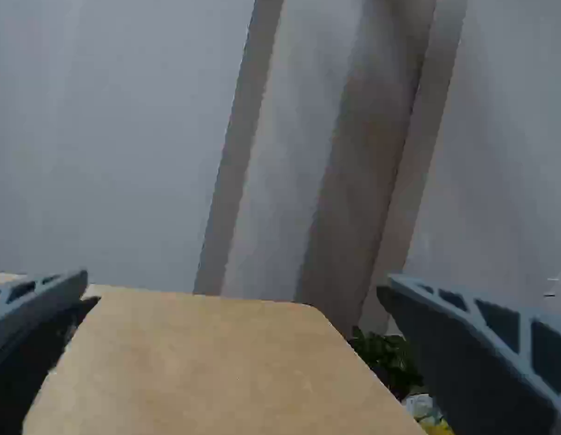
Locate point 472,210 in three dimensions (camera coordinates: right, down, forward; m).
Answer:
(0.786, -0.019, 1.873)

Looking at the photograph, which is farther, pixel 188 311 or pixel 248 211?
pixel 248 211

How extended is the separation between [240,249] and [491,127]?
3.651 ft

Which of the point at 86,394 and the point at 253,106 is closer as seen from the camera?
the point at 86,394

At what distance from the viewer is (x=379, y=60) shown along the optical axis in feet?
5.80

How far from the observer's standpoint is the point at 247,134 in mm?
1641

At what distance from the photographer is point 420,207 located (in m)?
1.77

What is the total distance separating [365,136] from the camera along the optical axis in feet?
6.01

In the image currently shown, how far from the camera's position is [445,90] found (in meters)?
1.70

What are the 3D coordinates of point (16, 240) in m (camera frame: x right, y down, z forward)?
(-0.874, 0.095, 1.424)

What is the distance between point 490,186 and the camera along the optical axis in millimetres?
1881

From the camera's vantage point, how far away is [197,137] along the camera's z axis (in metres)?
1.38

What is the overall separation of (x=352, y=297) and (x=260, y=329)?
1.63 metres

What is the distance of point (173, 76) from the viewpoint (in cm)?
130.2

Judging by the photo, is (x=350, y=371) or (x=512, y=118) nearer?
(x=350, y=371)

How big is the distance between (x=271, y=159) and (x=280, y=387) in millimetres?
1386

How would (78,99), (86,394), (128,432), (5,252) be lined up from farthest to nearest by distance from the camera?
(5,252) > (78,99) > (86,394) > (128,432)

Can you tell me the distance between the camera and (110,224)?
53.75 inches

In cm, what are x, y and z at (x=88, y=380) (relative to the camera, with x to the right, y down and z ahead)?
(-13.2, 11.6, 31.1)

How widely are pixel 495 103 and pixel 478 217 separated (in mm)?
469

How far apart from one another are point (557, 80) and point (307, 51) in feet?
3.76

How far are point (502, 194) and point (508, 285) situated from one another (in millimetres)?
443

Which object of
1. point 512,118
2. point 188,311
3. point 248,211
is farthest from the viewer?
point 512,118
